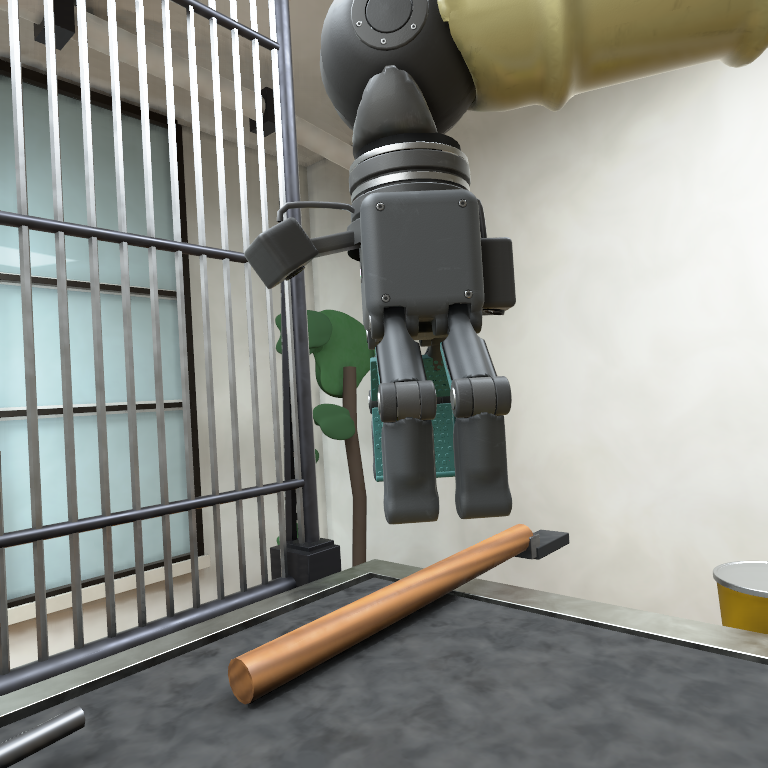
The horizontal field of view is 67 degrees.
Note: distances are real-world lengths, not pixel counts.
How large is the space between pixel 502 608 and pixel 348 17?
2.945ft

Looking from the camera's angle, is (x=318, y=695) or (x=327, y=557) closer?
(x=318, y=695)

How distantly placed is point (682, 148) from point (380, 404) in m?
2.851

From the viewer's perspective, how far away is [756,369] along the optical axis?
236.5 cm

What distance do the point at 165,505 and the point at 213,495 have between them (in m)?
0.106

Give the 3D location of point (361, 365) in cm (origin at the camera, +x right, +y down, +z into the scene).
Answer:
(-11.5, -9.4, 293.7)

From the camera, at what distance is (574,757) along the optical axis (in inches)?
22.02

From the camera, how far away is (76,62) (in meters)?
2.789

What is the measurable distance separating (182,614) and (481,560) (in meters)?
0.586

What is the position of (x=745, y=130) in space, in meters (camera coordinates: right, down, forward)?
(1.489, -1.044, 2.372)

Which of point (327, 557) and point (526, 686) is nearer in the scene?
point (526, 686)

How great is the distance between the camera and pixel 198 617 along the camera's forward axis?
1.129m

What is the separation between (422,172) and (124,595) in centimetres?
332.7

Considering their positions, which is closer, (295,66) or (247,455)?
(295,66)

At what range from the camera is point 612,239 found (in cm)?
274.1

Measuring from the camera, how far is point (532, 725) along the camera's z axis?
2.023ft

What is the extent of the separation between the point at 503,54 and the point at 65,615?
3.287 m

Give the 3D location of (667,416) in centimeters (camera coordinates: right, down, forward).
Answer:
(127.8, 14.7, 259.6)

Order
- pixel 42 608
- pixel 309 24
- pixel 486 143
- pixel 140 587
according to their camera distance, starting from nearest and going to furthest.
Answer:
pixel 42 608 < pixel 140 587 < pixel 309 24 < pixel 486 143

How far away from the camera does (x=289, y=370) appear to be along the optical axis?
4.471 feet

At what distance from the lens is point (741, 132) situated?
2381 mm

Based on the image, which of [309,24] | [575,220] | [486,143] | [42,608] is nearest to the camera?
[42,608]

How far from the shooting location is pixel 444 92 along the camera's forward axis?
0.282 metres
